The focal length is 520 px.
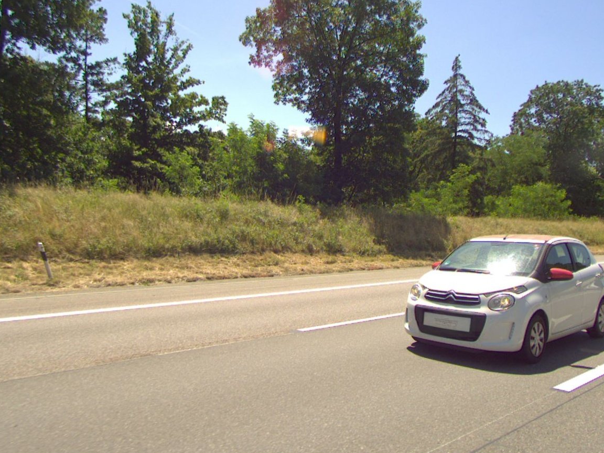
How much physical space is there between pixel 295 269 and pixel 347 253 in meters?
4.91

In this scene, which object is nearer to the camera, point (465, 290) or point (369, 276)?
point (465, 290)

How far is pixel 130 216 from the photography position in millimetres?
17427

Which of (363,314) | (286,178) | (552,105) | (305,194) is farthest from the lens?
(552,105)

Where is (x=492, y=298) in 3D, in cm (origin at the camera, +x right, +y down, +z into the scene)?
(227, 83, 641)

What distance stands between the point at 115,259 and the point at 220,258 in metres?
3.71

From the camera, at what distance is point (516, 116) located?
224 feet

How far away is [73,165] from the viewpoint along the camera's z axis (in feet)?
85.0

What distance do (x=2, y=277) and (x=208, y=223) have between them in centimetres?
808

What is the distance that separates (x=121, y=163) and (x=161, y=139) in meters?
4.12

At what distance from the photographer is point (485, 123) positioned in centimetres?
4789

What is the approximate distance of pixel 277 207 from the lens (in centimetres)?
2329

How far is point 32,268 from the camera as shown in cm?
1365

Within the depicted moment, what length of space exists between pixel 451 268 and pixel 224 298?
5.74m

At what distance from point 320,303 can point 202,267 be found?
682cm

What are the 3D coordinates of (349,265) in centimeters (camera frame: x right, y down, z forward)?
(185, 148, 2055)

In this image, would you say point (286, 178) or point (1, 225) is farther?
point (286, 178)

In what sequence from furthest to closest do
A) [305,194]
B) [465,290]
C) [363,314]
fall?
1. [305,194]
2. [363,314]
3. [465,290]

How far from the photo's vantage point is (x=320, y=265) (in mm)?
19871

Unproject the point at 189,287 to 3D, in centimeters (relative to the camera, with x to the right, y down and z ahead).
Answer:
(-302, 156, 1371)

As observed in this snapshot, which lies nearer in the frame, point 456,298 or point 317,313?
point 456,298

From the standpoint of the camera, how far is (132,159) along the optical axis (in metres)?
26.7

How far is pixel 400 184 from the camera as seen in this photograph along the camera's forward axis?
35507mm
